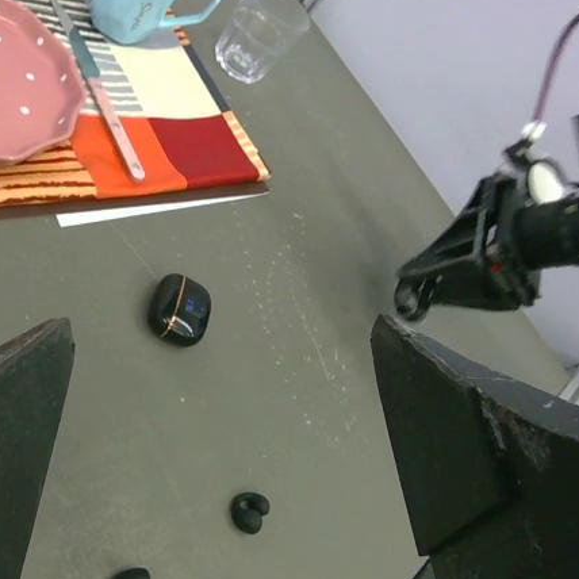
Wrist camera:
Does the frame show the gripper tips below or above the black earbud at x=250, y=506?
Above
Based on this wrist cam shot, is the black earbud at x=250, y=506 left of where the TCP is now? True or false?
False
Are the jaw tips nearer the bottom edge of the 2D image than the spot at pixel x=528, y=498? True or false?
False
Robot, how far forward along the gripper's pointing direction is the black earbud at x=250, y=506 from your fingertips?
1.9 centimeters
